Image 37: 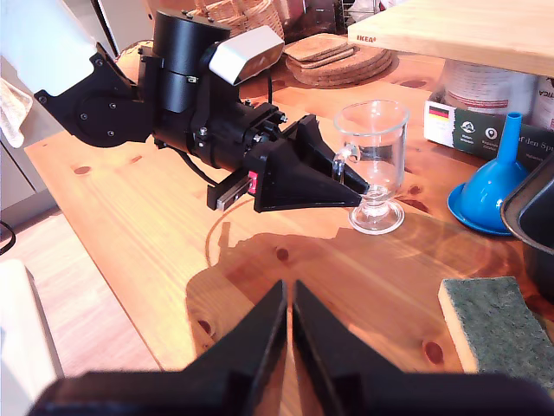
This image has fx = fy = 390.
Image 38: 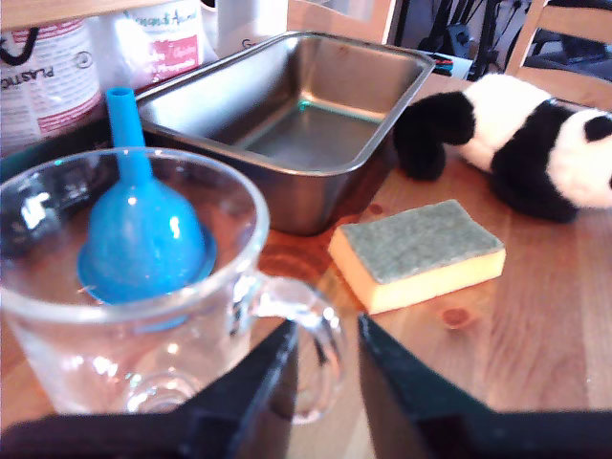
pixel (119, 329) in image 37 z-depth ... 1.574 m
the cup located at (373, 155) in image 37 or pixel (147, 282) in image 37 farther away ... pixel (147, 282) in image 37
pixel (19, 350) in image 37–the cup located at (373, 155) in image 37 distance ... 0.369 m
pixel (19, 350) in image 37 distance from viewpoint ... 0.365 m
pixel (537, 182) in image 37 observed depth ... 0.316 m
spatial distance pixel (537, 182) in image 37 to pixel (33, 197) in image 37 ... 2.699 m
